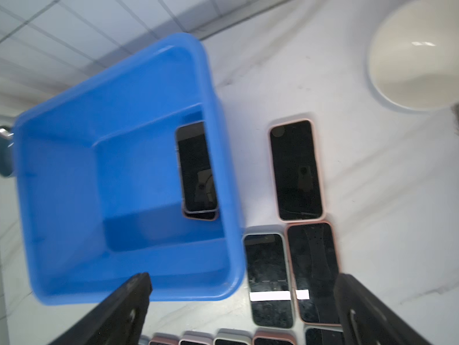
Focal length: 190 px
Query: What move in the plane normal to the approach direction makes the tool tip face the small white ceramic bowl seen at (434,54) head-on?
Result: Right 25.9 centimetres; up 10.6 centimetres.
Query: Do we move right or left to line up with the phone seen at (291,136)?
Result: Right.
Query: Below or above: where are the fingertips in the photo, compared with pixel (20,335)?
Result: Above.
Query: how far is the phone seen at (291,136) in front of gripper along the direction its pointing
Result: 24.2 centimetres.
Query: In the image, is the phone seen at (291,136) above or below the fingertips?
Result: Above.
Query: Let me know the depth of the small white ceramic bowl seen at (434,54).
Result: 26.6 centimetres.
